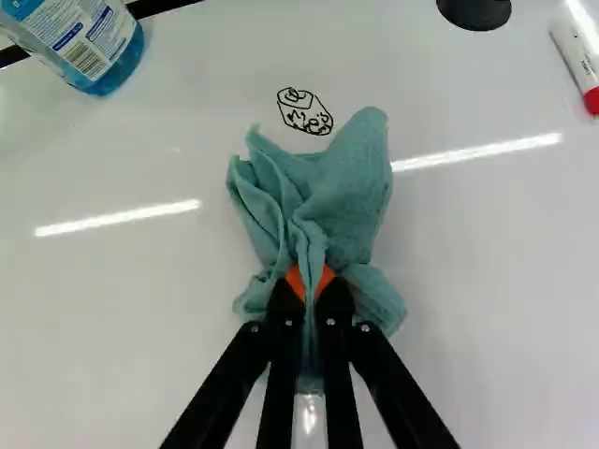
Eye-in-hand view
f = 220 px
The z-distance from the camera to the small black pen drawing at [305, 112] is 24.7 cm.
The camera is separated from the spot at [162, 238] by 23.5 cm.
From the look of it, the spot at [225, 159] is 24.4 cm from the camera.
